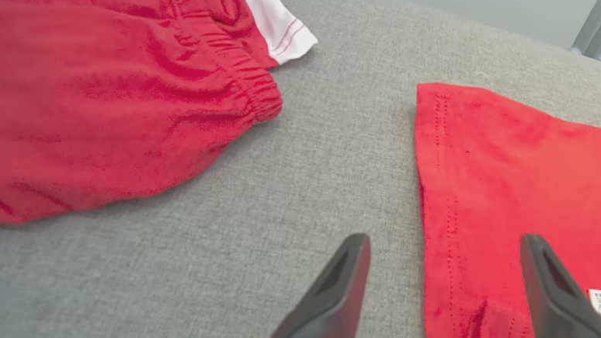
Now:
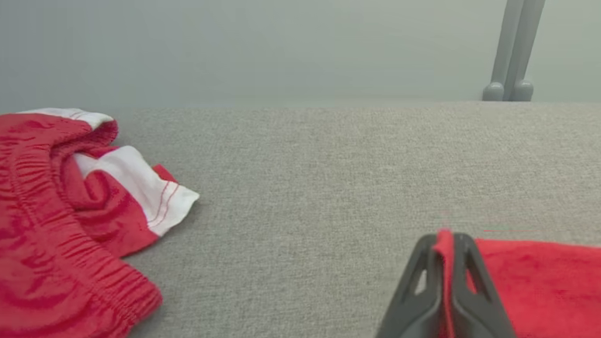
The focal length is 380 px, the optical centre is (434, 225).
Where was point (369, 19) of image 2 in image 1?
out of view
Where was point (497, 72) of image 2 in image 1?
[579, 41]
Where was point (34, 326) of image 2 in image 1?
[182, 86]
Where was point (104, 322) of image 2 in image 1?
[239, 105]
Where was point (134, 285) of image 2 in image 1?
[266, 86]
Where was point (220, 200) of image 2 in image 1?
[331, 53]
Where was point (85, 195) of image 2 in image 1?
[220, 8]
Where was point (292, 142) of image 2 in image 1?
[398, 27]
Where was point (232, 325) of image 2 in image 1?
[335, 151]
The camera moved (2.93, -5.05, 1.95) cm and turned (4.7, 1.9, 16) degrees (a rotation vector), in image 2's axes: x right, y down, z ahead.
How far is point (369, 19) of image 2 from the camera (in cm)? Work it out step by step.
In image 1: out of view, so can't triangulate
Depth by eye ~ 56.6 cm
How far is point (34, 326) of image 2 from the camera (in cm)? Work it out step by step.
In image 1: (182, 86)
Lens distortion: too large to triangulate
Depth by eye ~ 13.1 cm
